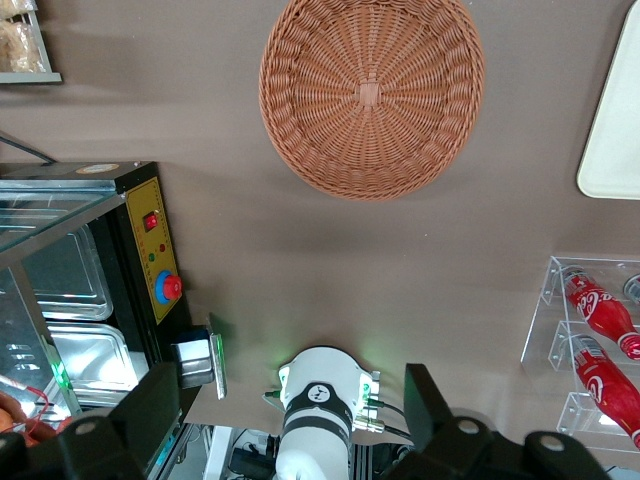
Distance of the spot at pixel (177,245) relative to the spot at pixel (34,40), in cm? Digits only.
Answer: 36.4
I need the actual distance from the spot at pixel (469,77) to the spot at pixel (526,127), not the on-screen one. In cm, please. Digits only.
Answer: 12.5
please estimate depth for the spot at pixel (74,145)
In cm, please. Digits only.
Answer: 65.1
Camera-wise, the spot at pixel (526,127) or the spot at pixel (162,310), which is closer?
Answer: spot at pixel (526,127)
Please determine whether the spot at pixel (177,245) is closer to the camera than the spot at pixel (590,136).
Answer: No
